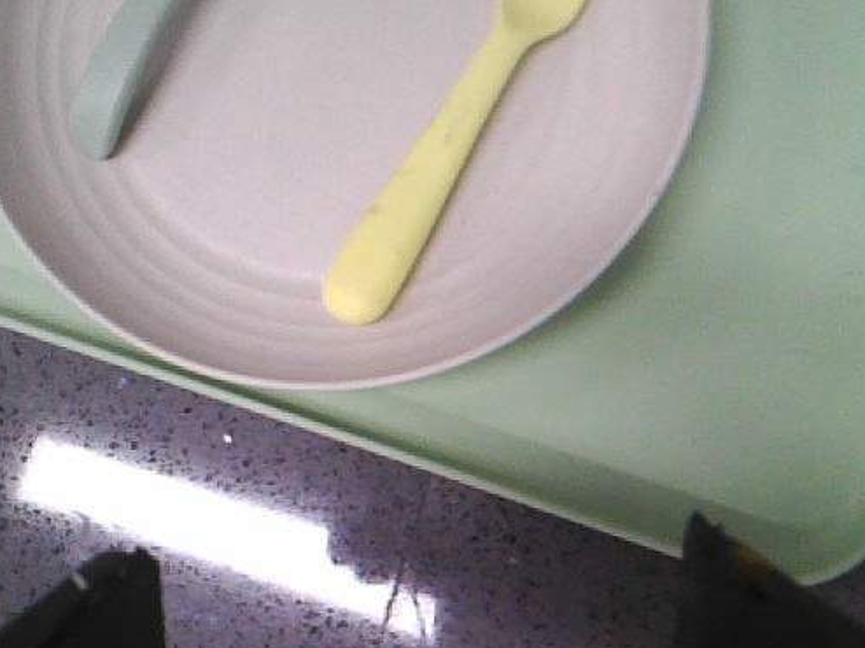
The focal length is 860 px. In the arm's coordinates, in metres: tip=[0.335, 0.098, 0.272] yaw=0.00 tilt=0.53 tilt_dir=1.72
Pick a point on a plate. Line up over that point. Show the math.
Plate: pixel (300, 81)
Spot straight below the gripper: (461, 554)
Offset right in the picture: about -0.047 m
Offset up in the picture: about 0.153 m
Picture right, in the arm's axes = (cos(yaw), sin(yaw)) = (cos(0.00), sin(0.00)) = (1.000, 0.000)
Picture up, in the arm's axes = (-sin(yaw), cos(yaw)) = (0.000, 1.000)
Move = offset right * picture right + offset up * picture up = -0.047 * (1.000, 0.000) + 0.153 * (0.000, 1.000) = (-0.047, 0.153) m
Target = tip + move = (0.335, 0.098) + (-0.047, 0.153) = (0.288, 0.251) m
Distance to move = sqrt((-0.047)^2 + 0.153^2) = 0.160 m
Already lined up (within 0.02 m)? 0.160 >= 0.02, so no
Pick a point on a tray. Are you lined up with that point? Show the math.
Tray: pixel (739, 375)
Spot straight below the gripper: (461, 554)
Offset right in the picture: about 0.085 m
Offset up in the picture: about 0.052 m
Picture right, in the arm's axes = (cos(yaw), sin(yaw)) = (cos(0.00), sin(0.00)) = (1.000, 0.000)
Picture up, in the arm's axes = (-sin(yaw), cos(yaw)) = (0.000, 1.000)
Move = offset right * picture right + offset up * picture up = 0.085 * (1.000, 0.000) + 0.052 * (0.000, 1.000) = (0.085, 0.052) m
Target = tip + move = (0.335, 0.098) + (0.085, 0.052) = (0.420, 0.150) m
Distance to move = sqrt(0.085^2 + 0.052^2) = 0.100 m
Lined up (within 0.02 m)? 0.100 >= 0.02, so no
